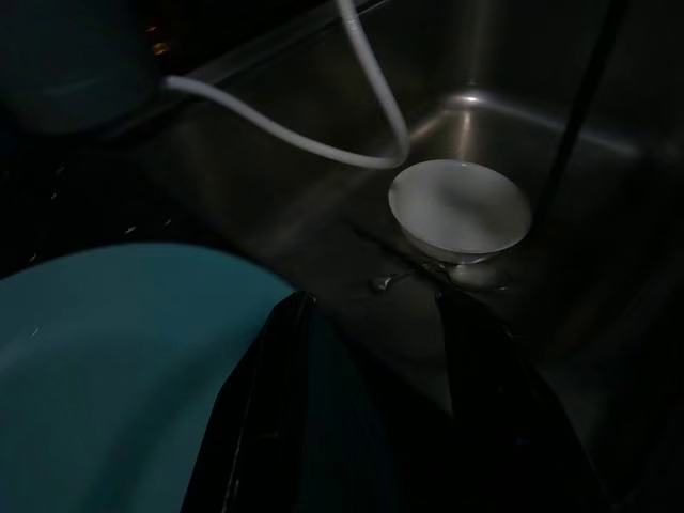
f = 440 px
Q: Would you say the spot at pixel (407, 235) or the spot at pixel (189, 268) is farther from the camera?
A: the spot at pixel (407, 235)
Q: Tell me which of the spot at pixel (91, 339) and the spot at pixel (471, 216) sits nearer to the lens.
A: the spot at pixel (91, 339)
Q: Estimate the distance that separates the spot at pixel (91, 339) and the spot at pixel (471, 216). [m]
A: 0.416 meters
